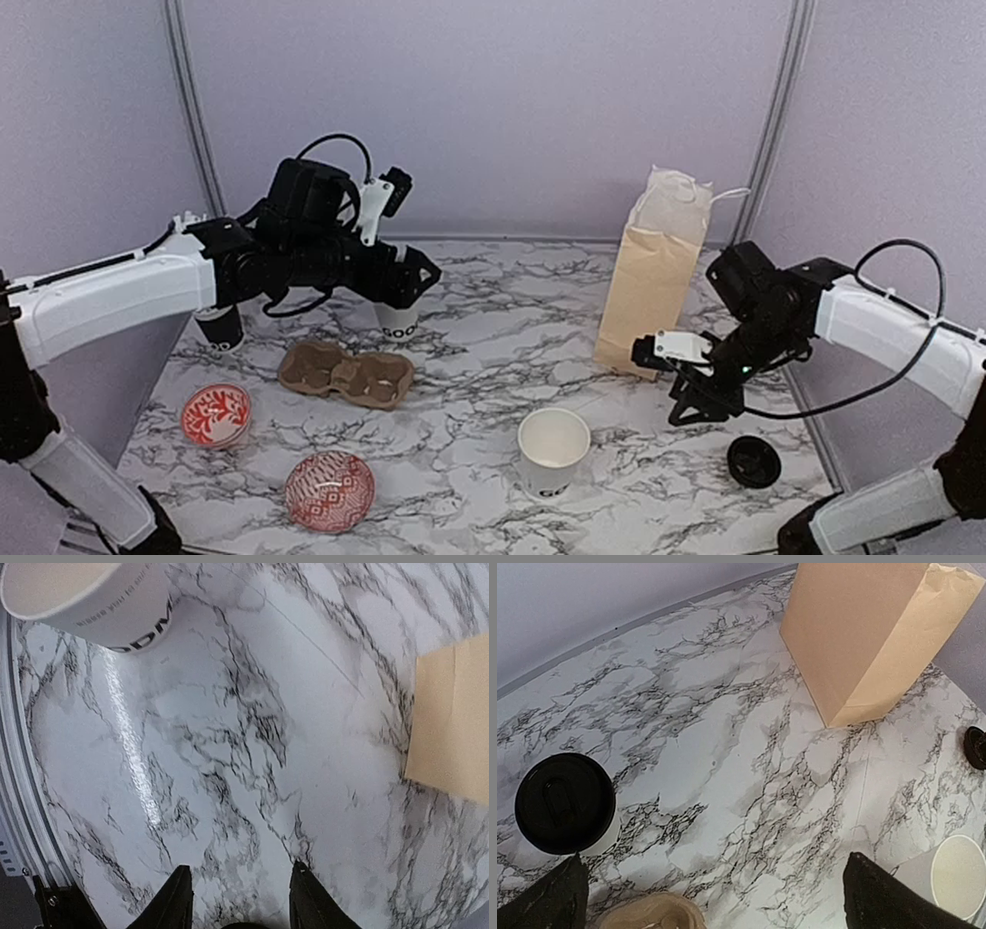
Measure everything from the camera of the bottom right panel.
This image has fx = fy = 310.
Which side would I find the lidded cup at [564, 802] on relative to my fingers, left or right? left
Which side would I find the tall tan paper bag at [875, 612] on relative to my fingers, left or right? right
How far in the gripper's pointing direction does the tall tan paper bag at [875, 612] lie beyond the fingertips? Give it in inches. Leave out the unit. 9.5
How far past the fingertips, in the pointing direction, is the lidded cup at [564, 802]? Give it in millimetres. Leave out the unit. 104
